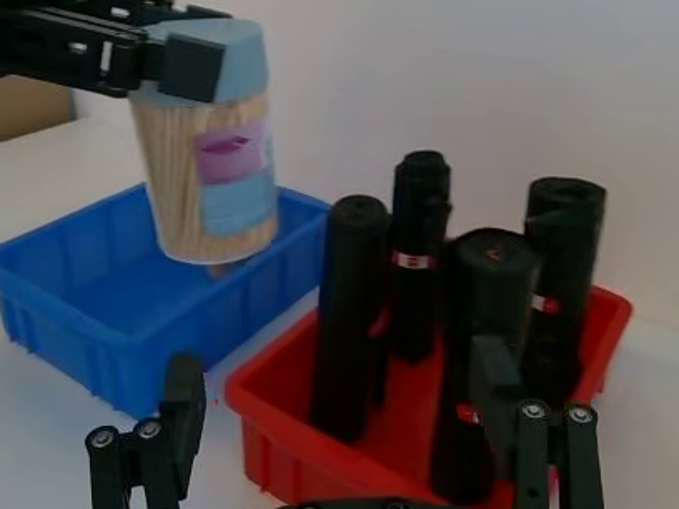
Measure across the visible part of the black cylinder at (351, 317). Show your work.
Real size ≈ 3.3 cm
Opposite edges: (319, 315), (375, 320)
Size in the image = sqrt((375 - 319)^2 + (320 - 315)^2) = 56 px
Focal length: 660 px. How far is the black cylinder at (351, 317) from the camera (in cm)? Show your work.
Depth = focal length * real size / size in the image = 660 * 3.3 / 56 = 38.9 cm
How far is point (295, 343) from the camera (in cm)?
41.2
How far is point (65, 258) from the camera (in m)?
0.541
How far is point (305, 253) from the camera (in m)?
0.548
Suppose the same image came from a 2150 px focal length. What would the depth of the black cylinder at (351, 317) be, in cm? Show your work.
Depth = focal length * real size / size in the image = 2150 * 3.3 / 56 = 126.7 cm
